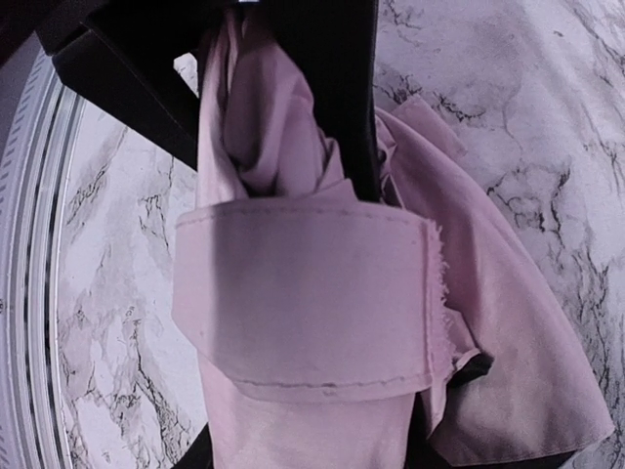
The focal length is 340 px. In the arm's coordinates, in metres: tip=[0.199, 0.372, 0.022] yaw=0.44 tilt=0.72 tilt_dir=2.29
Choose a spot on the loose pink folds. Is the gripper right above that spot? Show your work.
Loose pink folds: pixel (254, 137)
Where the gripper would land: (318, 391)
Gap right in the picture ≈ 0.004 m
Gap up in the picture ≈ 0.056 m
Picture right, in the arm's axes = (cos(yaw), sin(yaw)) = (cos(0.44), sin(0.44)) = (0.905, 0.426)
Picture up, in the arm's axes = (-sin(yaw), cos(yaw)) = (-0.426, 0.905)
Move = gap right * picture right + gap up * picture up = 0.004 * (0.905, 0.426) + 0.056 * (-0.426, 0.905) = (-0.020, 0.052) m
New position = tip + move = (0.199, 0.372) + (-0.020, 0.052) = (0.179, 0.424) m
Distance to move = sqrt((-0.020)^2 + 0.052^2) = 0.056 m
Lined up (within 0.02 m)? 0.056 >= 0.02, so no
